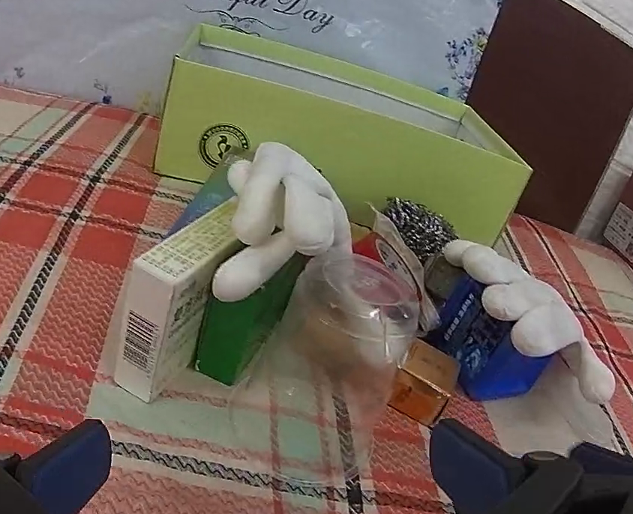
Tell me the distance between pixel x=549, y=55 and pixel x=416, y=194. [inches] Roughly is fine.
10 in.
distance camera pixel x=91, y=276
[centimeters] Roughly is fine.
27 cm.
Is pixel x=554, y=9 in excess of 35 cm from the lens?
Yes.
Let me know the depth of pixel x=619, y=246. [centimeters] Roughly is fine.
62 cm.
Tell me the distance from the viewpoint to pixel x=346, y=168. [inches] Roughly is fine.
16 in.
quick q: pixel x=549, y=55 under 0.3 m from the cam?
No.
